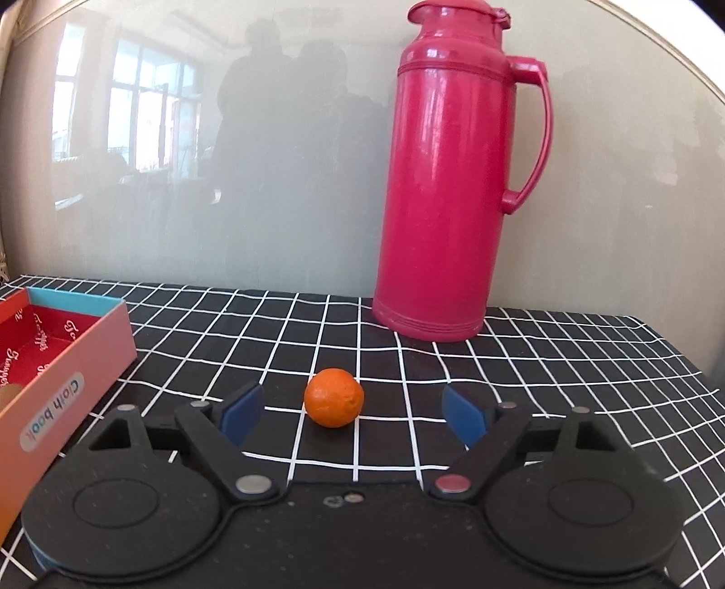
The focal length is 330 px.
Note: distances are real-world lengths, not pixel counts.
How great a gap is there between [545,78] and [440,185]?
0.519 ft

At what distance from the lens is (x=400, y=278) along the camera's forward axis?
0.341 m

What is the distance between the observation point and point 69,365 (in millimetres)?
164

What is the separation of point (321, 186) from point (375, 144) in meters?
0.086

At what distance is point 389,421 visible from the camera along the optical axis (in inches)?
9.04

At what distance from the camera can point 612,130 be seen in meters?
0.344

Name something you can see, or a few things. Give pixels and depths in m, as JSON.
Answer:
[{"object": "loose orange", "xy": [334, 398], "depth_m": 0.205}]

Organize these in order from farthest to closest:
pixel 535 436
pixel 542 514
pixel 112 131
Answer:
pixel 112 131
pixel 535 436
pixel 542 514

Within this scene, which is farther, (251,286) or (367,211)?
(251,286)

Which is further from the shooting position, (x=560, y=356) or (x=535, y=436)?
(x=560, y=356)

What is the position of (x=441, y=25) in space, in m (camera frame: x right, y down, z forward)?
(0.085, -0.281, 0.241)

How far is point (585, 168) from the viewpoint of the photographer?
37.3cm

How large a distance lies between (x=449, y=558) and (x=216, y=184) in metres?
0.460

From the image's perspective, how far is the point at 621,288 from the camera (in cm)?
44.0

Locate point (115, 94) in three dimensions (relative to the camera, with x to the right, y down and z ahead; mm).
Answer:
(-366, -324, 336)

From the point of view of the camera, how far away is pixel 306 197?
1.343 feet

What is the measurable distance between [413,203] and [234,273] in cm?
26.9

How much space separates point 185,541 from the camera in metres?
0.038
